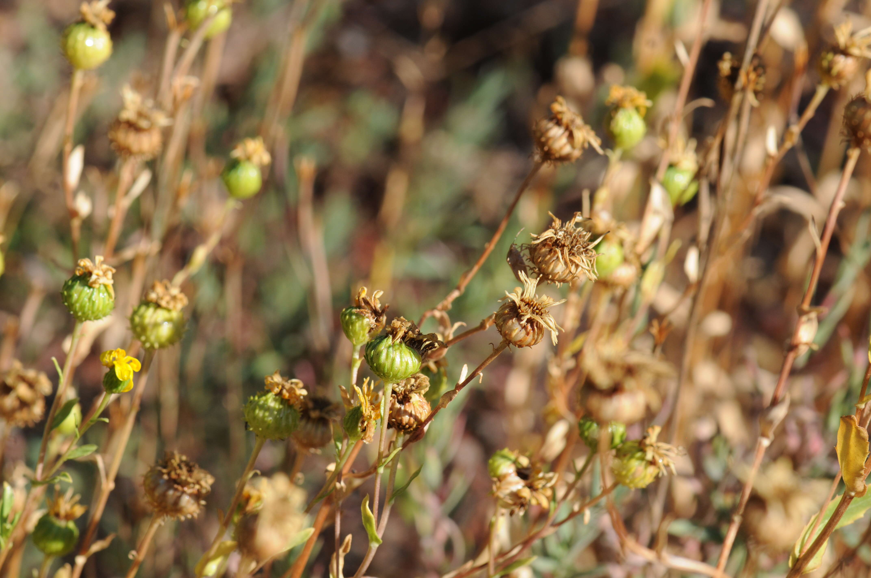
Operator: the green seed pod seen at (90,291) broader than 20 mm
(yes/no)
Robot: no
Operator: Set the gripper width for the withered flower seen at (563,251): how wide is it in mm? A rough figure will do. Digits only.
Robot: 13
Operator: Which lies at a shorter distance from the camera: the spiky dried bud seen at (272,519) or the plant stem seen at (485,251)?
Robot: spiky dried bud
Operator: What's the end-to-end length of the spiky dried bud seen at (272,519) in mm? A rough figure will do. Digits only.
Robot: 15
